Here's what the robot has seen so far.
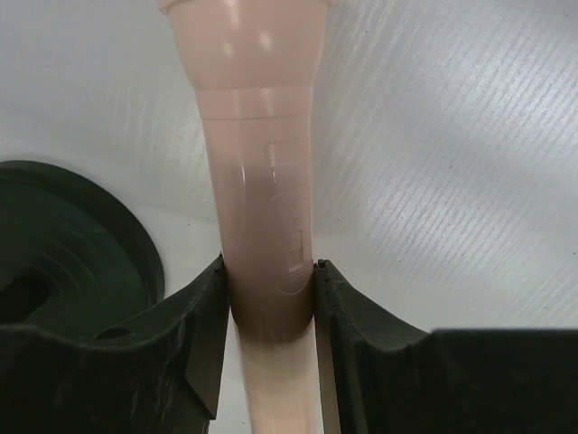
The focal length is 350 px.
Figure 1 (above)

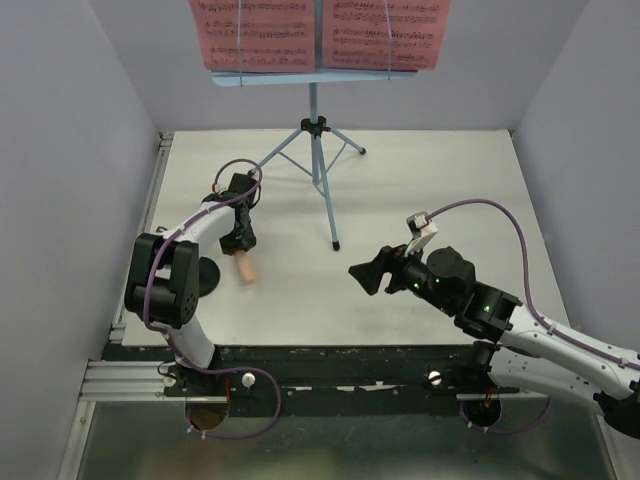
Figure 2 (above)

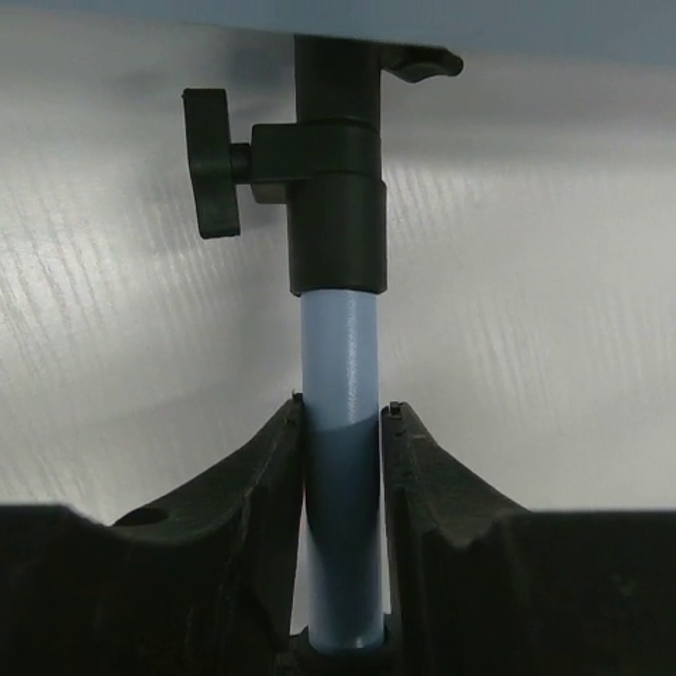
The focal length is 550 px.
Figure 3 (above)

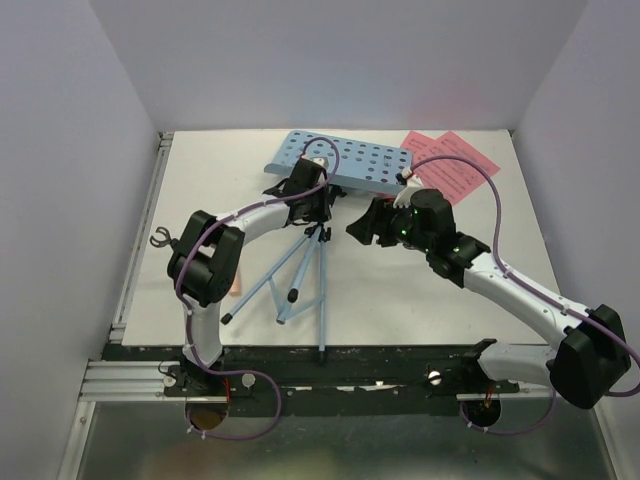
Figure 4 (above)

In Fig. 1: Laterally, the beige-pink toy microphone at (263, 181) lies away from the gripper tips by 0.2 cm to the left.
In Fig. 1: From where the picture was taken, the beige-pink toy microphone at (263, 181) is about 10.6 cm away.
